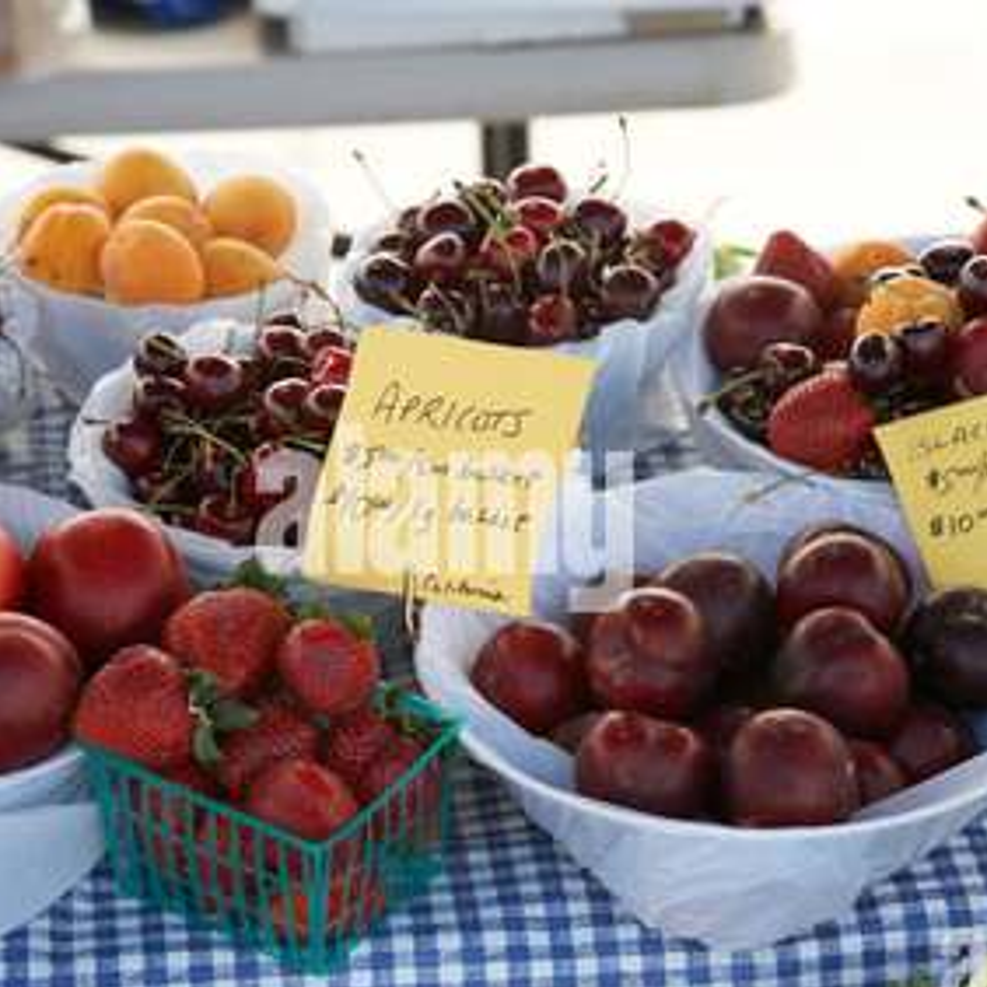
Tell me how much more distant the apricot located at (148, 264) is than the strawberry located at (138, 708). Roughly is fine.

The apricot located at (148, 264) sits 0.4 meters further back.

Tell me how much more distant the point at (152, 460) is than the point at (390, 806). Roughly is fine.

The point at (152, 460) sits 0.2 meters further back.

Tell me how much more distant the point at (624, 383) is than the green plastic berry basket located at (278, 862). Roughly is fine.

The point at (624, 383) sits 0.3 meters further back.

